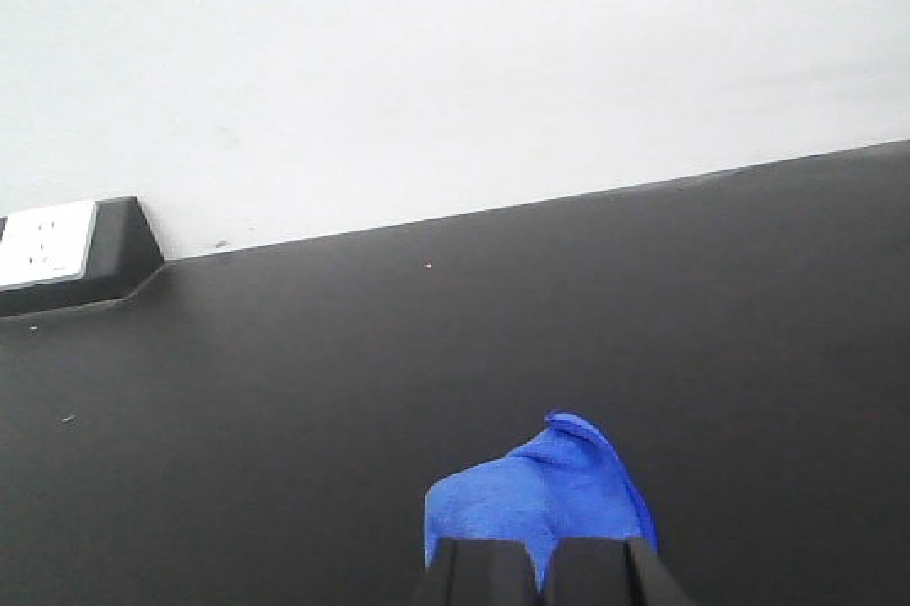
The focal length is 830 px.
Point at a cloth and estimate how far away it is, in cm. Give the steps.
Pixel: (536, 488)
Opposite edges: (423, 541), (629, 474)
Span in pixels = sqrt((629 - 423)^2 + (541 - 474)^2) = 217 px
True span ≈ 9.5 cm
Distance from the camera = focal length * true span / span in pixels = 830 * 9.5 / 217 = 36.3 cm
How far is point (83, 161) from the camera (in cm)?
77.6
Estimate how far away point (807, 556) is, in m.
0.34
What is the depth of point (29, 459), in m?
0.52
